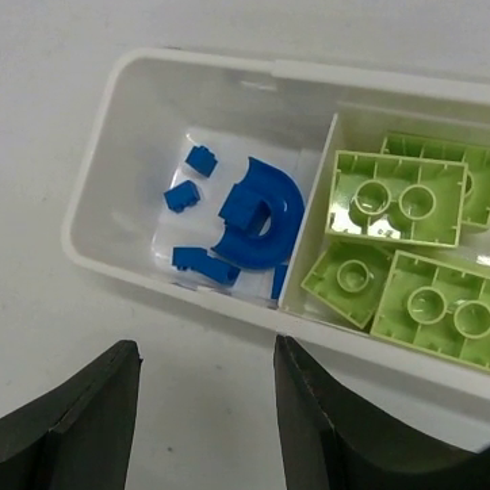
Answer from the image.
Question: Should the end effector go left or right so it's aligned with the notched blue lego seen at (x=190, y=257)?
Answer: left

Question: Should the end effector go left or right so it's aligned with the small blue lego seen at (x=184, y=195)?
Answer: left

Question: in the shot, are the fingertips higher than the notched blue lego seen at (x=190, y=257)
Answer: no

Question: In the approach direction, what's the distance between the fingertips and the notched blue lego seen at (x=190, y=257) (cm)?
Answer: ~9.8 centimeters

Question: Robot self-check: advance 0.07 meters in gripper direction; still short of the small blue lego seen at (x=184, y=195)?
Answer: yes

